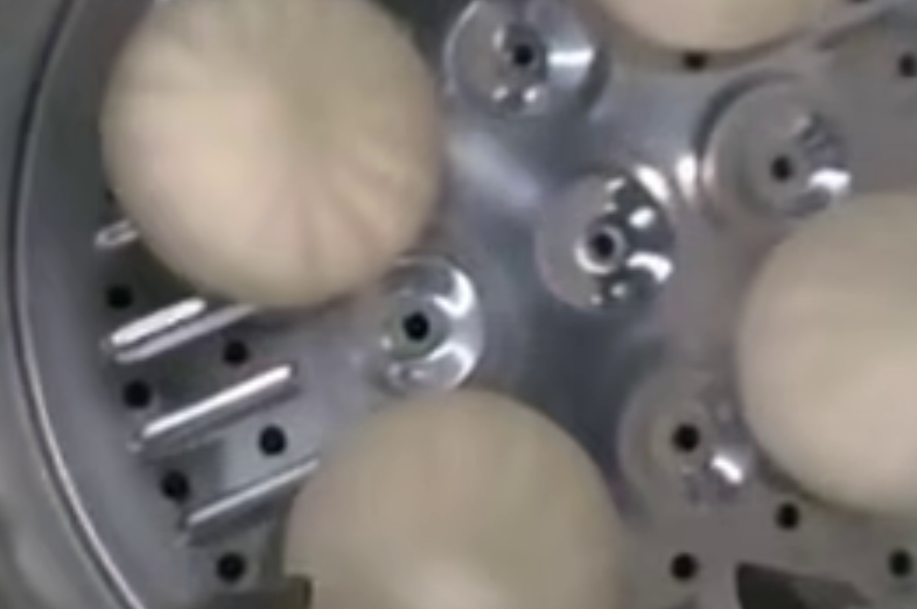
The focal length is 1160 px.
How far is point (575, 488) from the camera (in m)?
0.243
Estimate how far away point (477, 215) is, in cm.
28.0
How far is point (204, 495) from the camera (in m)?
0.269
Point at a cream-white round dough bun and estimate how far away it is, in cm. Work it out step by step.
Position in the image: (267, 106)
Edge pixels: (103, 136), (439, 136)
Apparent span = 439 - 103 = 336 px
True span ≈ 7.1 cm
Distance = focal length × true span / apparent span = 1160 × 7.1 / 336 = 24.5 cm
